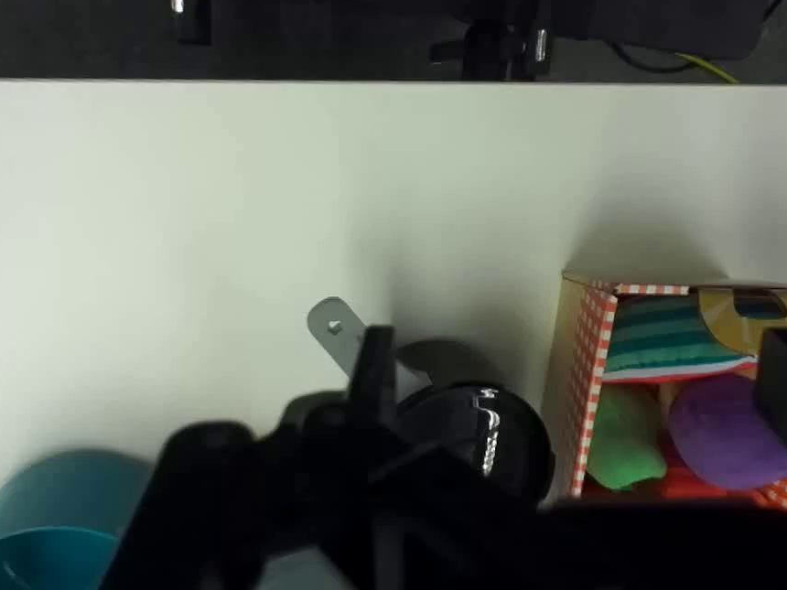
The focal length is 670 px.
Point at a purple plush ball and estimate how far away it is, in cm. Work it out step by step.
Position in the image: (731, 449)
Edge pixels: (696, 381), (754, 487)
Apparent size = sqrt((754 - 696)^2 + (487 - 381)^2) = 121 px
Real size: about 6.8 cm
Distance from the camera = focal length * real size / apparent size = 670 * 6.8 / 121 = 37.7 cm
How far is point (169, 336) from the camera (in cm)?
40.4
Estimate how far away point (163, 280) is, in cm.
39.3
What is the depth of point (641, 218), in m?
0.47
